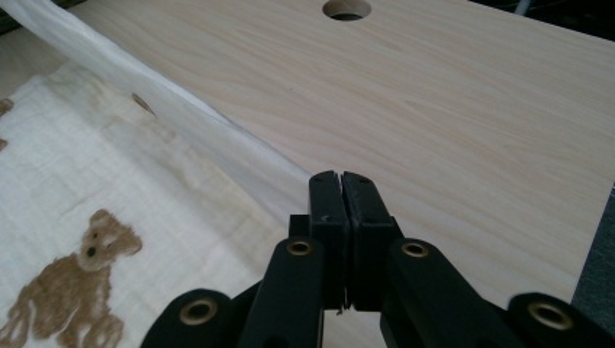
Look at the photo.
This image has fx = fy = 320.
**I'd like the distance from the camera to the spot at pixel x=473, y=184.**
It's 189 mm away.

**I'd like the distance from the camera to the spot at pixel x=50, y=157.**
It's 222 mm away.

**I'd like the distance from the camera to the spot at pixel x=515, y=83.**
It's 238 mm away.

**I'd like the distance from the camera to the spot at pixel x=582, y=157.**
It's 196 mm away.

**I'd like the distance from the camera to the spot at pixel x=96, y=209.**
It's 194 mm away.

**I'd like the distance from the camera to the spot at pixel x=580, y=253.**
It's 162 mm away.

